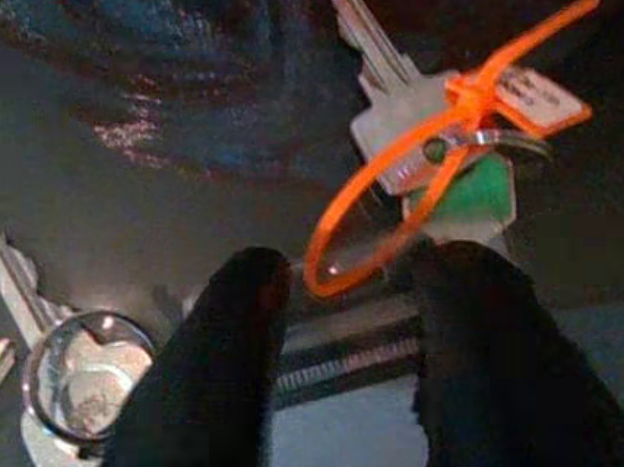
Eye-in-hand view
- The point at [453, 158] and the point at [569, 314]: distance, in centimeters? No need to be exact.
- Around 4cm, point to point.
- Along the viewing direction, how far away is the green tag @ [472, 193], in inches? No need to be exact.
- It's roughly 4in from the lens.
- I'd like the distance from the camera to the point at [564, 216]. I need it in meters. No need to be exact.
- 0.11m or so.
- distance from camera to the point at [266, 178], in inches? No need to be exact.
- About 5in from the camera.
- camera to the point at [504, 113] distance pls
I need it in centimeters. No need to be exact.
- I'd say 11cm.
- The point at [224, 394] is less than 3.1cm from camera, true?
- No.
